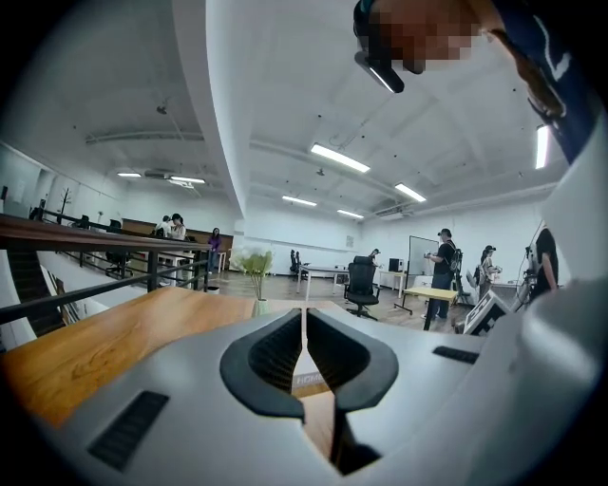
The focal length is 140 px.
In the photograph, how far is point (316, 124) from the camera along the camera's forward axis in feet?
6.919

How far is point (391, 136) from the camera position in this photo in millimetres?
2035

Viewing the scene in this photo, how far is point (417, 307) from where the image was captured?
264.6 cm

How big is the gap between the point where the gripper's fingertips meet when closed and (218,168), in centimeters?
225.8

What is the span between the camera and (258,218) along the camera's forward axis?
4.444 m

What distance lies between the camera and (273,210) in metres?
4.565

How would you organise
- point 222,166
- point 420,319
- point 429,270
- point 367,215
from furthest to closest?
point 367,215
point 429,270
point 420,319
point 222,166

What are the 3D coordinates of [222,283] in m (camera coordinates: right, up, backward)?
(-1.890, -0.999, -3.027)

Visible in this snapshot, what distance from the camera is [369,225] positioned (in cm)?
513.6

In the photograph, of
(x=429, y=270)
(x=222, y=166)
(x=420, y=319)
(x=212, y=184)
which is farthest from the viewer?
(x=212, y=184)

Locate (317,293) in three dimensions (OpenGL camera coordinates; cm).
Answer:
(34.8, -130.8, -339.3)

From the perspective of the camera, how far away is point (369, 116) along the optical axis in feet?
5.788

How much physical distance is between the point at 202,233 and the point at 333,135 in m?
4.339

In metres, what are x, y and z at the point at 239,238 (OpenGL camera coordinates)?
(-1.994, 0.065, -4.268)

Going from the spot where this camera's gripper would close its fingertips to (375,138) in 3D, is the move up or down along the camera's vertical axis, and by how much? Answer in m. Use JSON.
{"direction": "up", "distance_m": 1.984}

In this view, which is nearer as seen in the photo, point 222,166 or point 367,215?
point 222,166

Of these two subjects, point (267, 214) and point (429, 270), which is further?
point (267, 214)

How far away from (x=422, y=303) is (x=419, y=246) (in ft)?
5.240

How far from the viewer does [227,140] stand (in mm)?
1390

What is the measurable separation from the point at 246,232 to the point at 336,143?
3495 mm

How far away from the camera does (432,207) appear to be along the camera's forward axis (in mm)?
3330

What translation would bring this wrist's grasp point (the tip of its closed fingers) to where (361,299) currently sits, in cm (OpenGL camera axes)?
(88.4, -85.5, -192.3)

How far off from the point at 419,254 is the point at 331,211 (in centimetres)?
309.2

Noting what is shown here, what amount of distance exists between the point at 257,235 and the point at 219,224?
1250 millimetres

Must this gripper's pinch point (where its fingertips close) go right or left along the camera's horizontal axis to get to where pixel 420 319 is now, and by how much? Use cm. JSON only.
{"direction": "right", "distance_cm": 216.5}

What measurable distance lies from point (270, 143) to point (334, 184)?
2051 millimetres

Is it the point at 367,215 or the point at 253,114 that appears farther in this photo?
the point at 367,215
